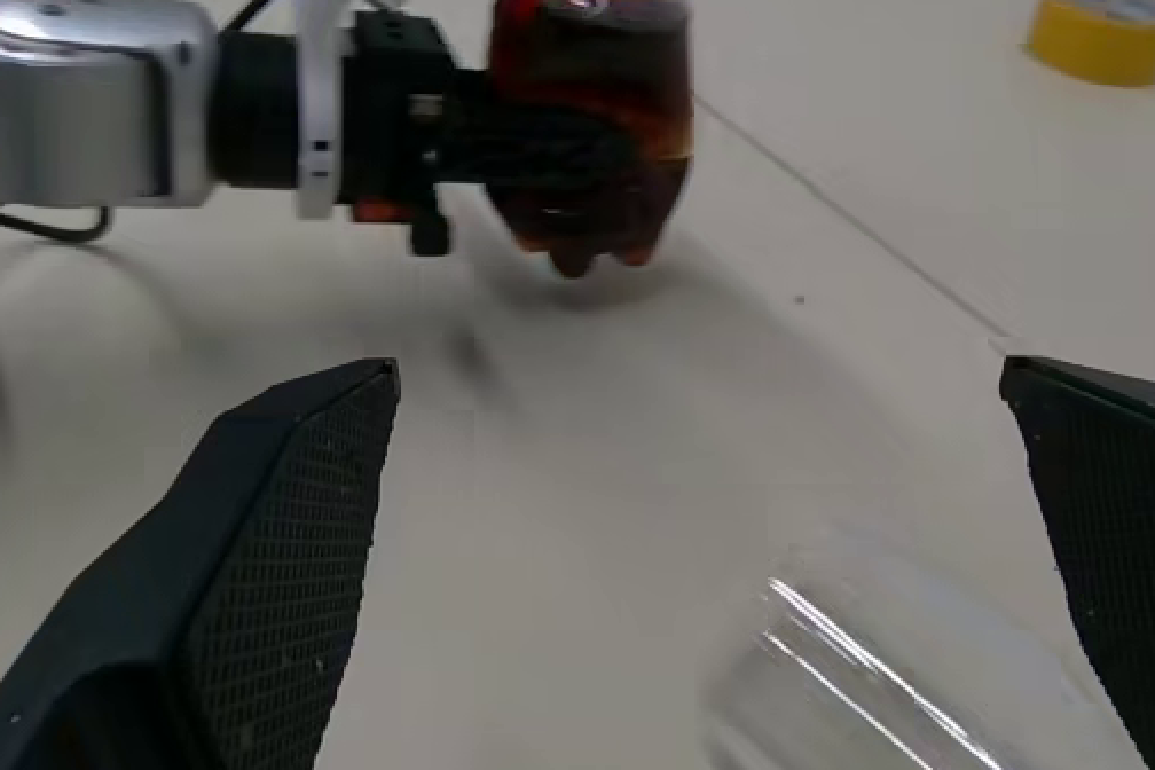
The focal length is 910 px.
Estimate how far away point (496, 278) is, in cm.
36.0
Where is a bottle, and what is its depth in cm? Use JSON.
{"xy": [592, 14], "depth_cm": 29.0}
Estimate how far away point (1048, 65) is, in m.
0.566
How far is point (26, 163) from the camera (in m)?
0.262
